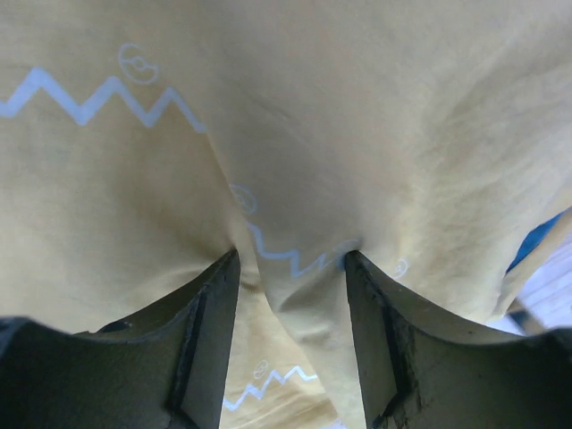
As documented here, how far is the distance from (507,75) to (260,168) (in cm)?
9.8

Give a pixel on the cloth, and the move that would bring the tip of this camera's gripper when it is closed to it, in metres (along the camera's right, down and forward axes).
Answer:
(357, 117), offset (0.022, -0.053, -0.029)

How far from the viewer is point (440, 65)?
120 mm

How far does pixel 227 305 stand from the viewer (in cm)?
12.3

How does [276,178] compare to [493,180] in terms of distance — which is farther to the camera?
[493,180]

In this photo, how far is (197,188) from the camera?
123 mm

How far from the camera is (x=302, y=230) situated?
13.2 cm

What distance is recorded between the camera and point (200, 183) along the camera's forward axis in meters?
0.123

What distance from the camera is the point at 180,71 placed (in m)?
0.102

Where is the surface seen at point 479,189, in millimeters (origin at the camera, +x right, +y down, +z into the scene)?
(81, -11, 149)

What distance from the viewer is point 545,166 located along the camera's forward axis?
0.151m

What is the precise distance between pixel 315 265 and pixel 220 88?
0.075m

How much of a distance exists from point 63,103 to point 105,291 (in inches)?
2.57

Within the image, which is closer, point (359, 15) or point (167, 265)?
point (359, 15)

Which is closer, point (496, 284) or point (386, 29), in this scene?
point (386, 29)

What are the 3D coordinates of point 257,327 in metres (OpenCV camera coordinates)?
(-0.015, 0.053, 0.163)

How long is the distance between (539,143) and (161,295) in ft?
0.542

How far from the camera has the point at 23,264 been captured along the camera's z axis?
0.113 metres
